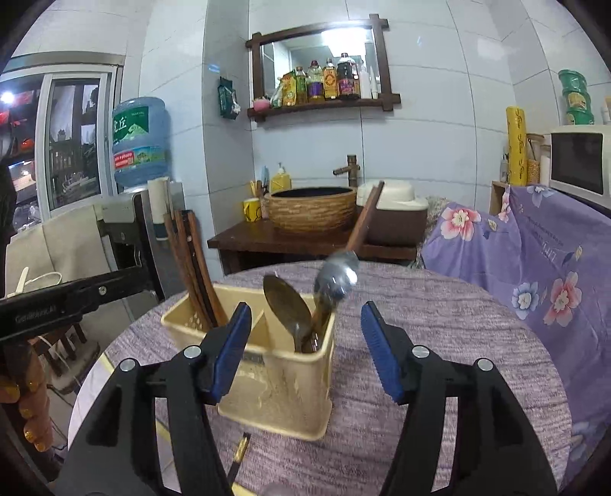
The dark metal spoon at pixel (x=288, y=305) is at a depth of 16.3 centimeters.
The z-distance from the camera to the shiny ladle at pixel (x=338, y=277) is 16.9 centimeters.
Relative to the camera, the point at (x=402, y=338) sits at a depth of 8.5 centimeters.
From the camera's viewpoint, the closer of the cream utensil holder at pixel (x=274, y=382) and the point at (x=270, y=92) is the cream utensil holder at pixel (x=274, y=382).
Of the two, the point at (x=333, y=68) and the point at (x=122, y=159), the one nearest the camera is the point at (x=122, y=159).
From the viewpoint of this photo, the point at (x=391, y=177) is 104.9 centimeters away.
The distance separating the cream utensil holder at pixel (x=274, y=382) and the dark metal spoon at pixel (x=288, y=305) is roughly 6.0 centimeters.
